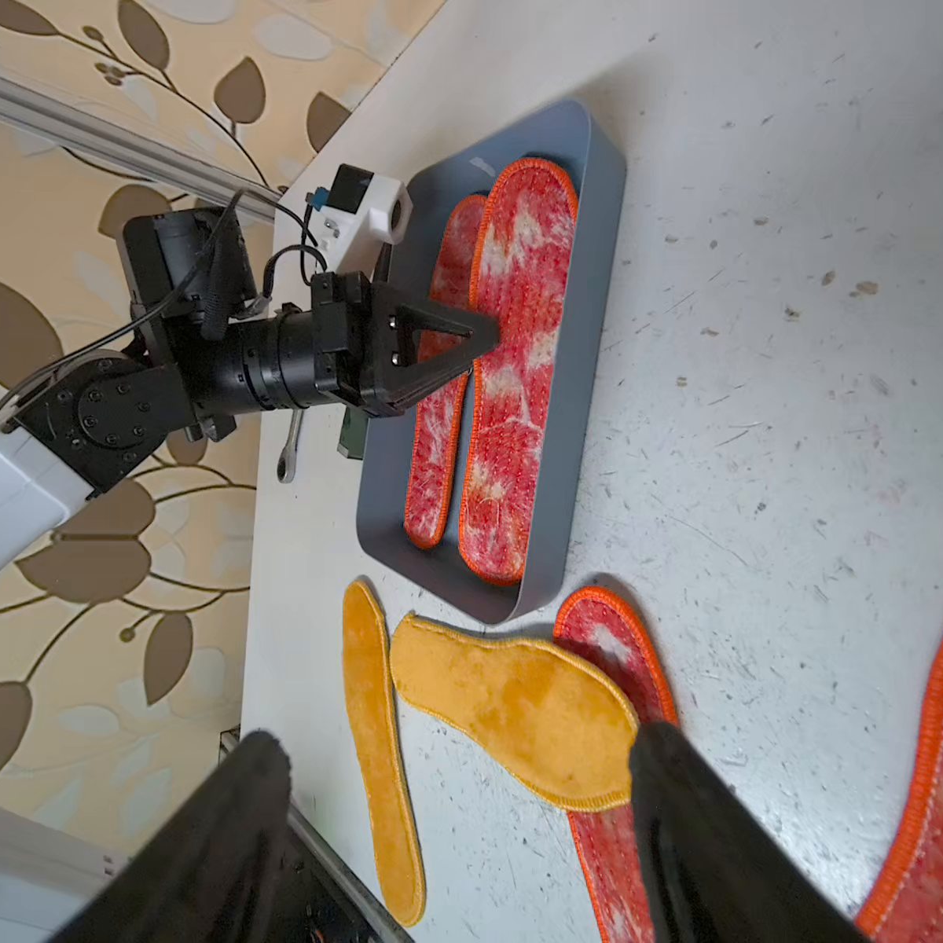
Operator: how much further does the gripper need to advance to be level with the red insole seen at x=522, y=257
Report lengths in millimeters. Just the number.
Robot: 280
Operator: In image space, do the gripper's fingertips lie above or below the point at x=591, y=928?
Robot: above
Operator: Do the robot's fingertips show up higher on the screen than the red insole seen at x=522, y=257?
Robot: no
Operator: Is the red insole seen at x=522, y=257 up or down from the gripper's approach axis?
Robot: up
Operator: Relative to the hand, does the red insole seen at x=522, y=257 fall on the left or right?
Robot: right
